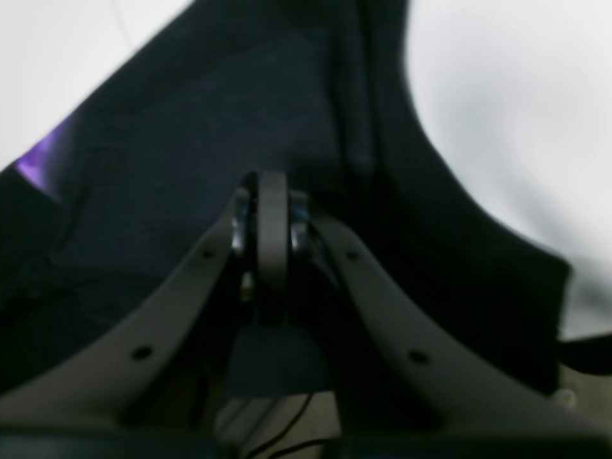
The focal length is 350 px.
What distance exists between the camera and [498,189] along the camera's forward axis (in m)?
0.14

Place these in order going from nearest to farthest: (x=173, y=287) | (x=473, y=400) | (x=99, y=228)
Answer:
(x=473, y=400)
(x=173, y=287)
(x=99, y=228)

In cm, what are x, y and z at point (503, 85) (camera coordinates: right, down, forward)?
(7.5, -5.5, 13.9)

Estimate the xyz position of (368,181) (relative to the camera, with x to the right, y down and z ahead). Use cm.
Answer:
(2.5, -2.0, 14.7)

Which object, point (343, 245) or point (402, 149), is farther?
point (402, 149)

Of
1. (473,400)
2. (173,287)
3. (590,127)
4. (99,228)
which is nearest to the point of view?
(473,400)

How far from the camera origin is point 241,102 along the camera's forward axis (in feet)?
0.53

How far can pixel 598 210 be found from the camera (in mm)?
135

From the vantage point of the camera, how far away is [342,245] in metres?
0.09

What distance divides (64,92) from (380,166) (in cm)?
21.5

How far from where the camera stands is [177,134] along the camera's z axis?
17.3 centimetres

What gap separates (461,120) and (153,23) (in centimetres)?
16.7

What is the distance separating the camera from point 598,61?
12.8 cm

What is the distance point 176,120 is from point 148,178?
35mm

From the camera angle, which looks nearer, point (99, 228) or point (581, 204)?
point (581, 204)

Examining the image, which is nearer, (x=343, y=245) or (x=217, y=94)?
(x=343, y=245)

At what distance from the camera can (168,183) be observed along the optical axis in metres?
0.18

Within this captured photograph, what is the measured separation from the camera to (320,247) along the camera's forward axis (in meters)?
0.09

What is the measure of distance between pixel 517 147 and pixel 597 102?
2.7cm

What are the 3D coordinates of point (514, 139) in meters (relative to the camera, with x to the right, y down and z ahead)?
(0.079, -0.034, 0.141)

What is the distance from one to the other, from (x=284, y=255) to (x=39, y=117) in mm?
244

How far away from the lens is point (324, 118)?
149mm

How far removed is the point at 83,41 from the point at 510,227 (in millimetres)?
256
